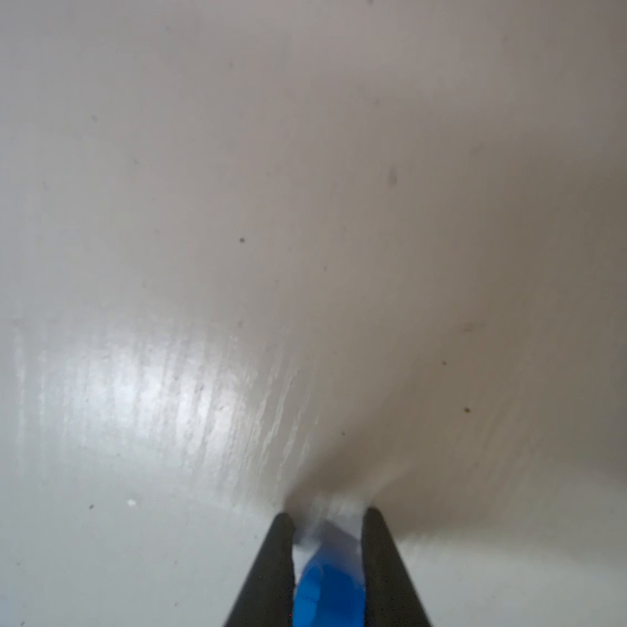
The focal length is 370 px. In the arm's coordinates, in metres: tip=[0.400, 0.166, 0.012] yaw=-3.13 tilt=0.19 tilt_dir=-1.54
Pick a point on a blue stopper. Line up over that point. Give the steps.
Blue stopper: at (330, 591)
Spot straight below the gripper: (320, 509)
Error right in the picture ~ 0.002 m
Error up in the picture ~ -0.010 m
Picture right, in the arm's axes = (cos(yaw), sin(yaw)) = (cos(-3.13), sin(-3.13)) = (-1.000, -0.012)
Picture up, in the arm's axes = (-sin(yaw), cos(yaw)) = (0.012, -1.000)
Move = error right * picture right + error up * picture up = 0.002 * (-1.000, -0.012) + (-0.010) * (0.012, -1.000) = (-0.002, 0.010) m
Target = tip + move = (0.400, 0.166) + (-0.002, 0.010) = (0.398, 0.176) m
Length of the move = sqrt((-0.002)**2 + 0.010**2) = 0.010 m
Lined up before moving (within 0.02 m)? 0.010 < 0.02, so yes
